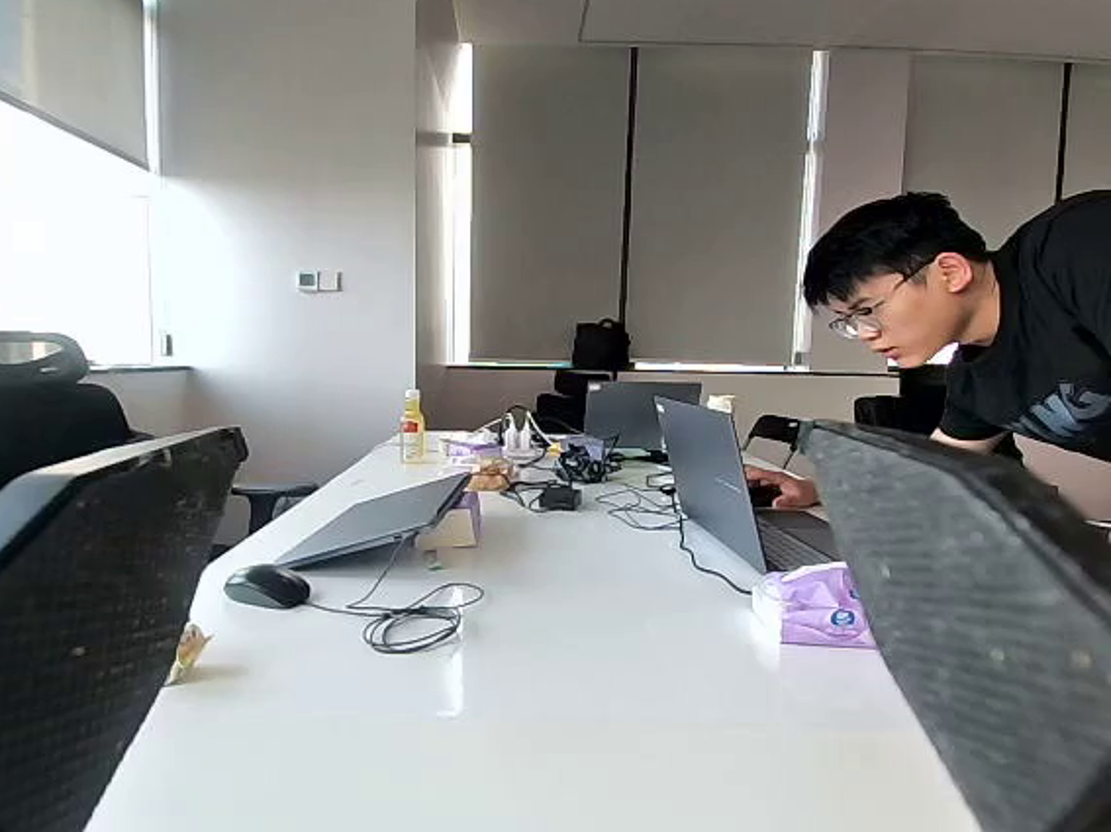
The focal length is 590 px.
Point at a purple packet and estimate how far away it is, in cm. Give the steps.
Location: (808, 605)
Endpoints: (814, 566), (814, 645)
Size in the image = 645 − 566 = 79 px
Actual size ≈ 8.0 cm
Distance from the camera = focal length × actual size / size in the image = 590 × 8.0 / 79 = 59.7 cm
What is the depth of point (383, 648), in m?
0.598
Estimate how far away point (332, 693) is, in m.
0.520
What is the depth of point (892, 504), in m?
0.068
